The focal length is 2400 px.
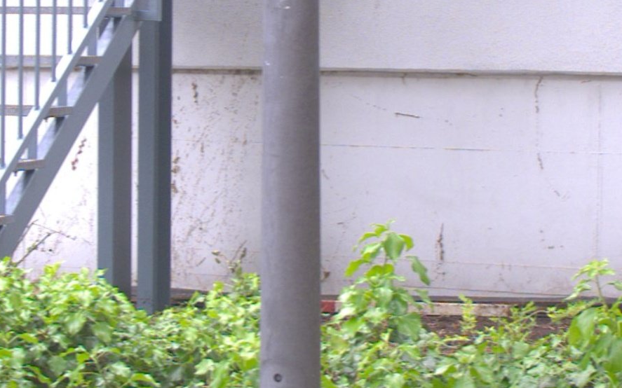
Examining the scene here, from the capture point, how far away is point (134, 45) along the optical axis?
9426 millimetres

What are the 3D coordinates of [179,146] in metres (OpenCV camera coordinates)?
(-0.58, -0.21, 10.53)

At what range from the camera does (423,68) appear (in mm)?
10803

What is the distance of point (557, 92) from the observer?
1057cm

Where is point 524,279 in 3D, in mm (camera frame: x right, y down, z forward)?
(942, 371, 10682)

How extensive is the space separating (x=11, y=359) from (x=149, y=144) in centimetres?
413

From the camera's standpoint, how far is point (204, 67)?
438 inches

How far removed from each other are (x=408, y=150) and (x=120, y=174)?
52.5 inches

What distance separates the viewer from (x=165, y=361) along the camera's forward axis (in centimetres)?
726

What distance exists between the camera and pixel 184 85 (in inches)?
413

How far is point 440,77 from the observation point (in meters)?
10.8

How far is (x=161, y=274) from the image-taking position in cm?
1039

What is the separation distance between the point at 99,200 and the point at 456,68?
6.25 ft

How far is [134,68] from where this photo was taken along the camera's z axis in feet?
34.2

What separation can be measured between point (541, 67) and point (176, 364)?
375 cm

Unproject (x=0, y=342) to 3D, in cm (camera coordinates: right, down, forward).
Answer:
(-88, 42, 683)
